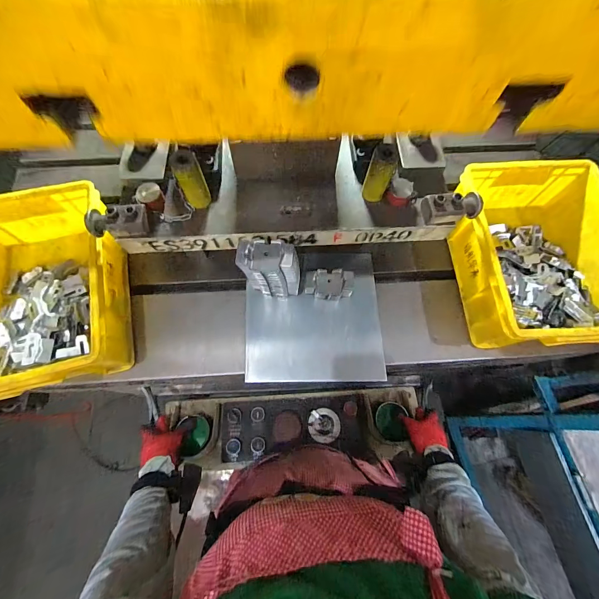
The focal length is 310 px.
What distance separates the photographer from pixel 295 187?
0.578m

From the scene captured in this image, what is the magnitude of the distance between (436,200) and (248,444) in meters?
0.593

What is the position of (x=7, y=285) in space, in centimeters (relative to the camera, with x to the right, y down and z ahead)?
(-58.0, -2.8, 62.1)

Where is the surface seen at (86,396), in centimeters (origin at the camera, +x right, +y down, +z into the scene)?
(-104.0, 47.3, 152.6)

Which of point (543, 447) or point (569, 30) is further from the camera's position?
point (543, 447)

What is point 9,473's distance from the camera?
1.459 meters

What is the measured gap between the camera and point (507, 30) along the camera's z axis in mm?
168

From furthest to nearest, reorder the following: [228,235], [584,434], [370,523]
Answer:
[584,434]
[228,235]
[370,523]

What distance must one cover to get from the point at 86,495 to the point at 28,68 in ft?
6.504

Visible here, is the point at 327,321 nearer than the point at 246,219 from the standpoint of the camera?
No

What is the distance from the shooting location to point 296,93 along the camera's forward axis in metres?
0.196

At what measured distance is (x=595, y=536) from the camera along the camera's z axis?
757 millimetres

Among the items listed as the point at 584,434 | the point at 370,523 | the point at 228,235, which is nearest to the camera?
the point at 370,523

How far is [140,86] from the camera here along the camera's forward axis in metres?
0.186

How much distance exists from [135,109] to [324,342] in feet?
1.602

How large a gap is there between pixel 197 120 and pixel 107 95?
0.169 feet

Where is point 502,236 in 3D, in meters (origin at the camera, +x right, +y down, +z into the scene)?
(0.430, -0.133, 0.663)

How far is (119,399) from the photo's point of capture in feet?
5.291

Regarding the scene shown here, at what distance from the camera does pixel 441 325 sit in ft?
2.030

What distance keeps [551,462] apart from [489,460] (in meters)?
0.579

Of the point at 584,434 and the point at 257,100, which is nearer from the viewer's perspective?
the point at 257,100

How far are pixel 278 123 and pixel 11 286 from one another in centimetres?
69.5

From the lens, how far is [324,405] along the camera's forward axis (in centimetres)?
68.8
